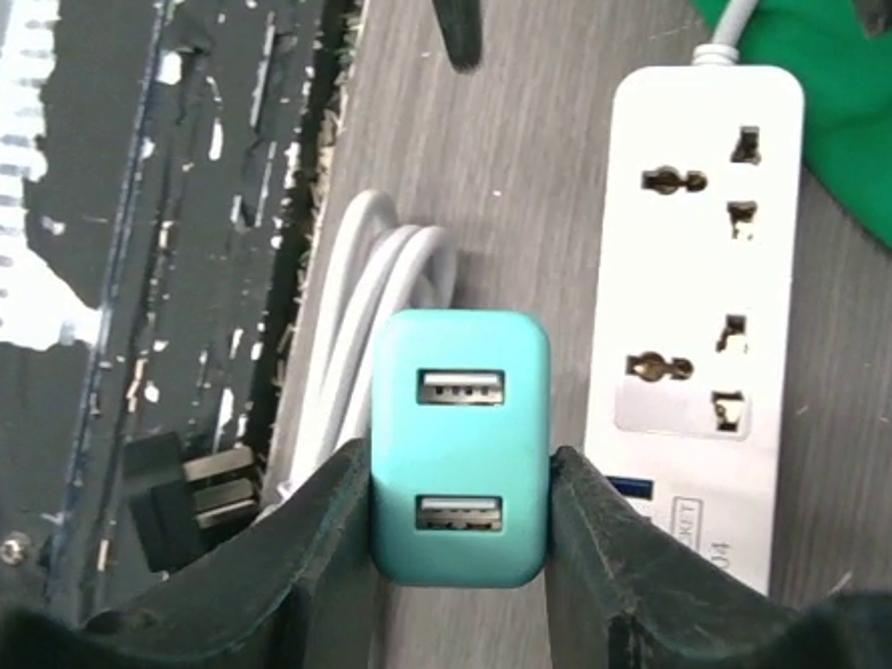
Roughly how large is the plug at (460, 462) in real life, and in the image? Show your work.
Real size ≈ 3.9 cm
Edge pixels: (460, 310), (460, 585)
Apparent size = 585 - 310 = 275 px
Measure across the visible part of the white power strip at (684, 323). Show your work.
Real size ≈ 4.8 cm
Edge pixels: (594, 316), (786, 331)
Apparent size = √((786 - 594)² + (331 - 316)²) = 193 px
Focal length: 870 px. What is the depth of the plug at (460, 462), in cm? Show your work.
Depth = focal length × real size / apparent size = 870 × 3.9 / 275 = 12.3 cm
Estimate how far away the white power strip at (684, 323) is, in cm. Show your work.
Depth = focal length × real size / apparent size = 870 × 4.8 / 193 = 21.6 cm
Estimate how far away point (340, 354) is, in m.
0.229
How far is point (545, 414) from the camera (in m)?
0.125
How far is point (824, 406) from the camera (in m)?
0.243
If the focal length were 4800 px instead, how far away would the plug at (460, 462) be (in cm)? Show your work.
Depth = focal length × real size / apparent size = 4800 × 3.9 / 275 = 68.1 cm
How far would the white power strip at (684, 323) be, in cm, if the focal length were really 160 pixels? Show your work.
Depth = focal length × real size / apparent size = 160 × 4.8 / 193 = 4.0 cm
